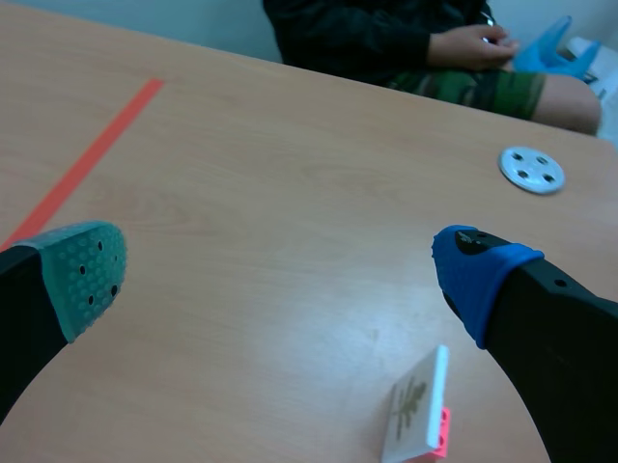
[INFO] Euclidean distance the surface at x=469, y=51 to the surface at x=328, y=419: 63.4 cm
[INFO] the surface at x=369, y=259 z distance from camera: 35.6 cm
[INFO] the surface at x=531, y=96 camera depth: 63.8 cm
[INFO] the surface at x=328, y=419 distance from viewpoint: 27.2 cm
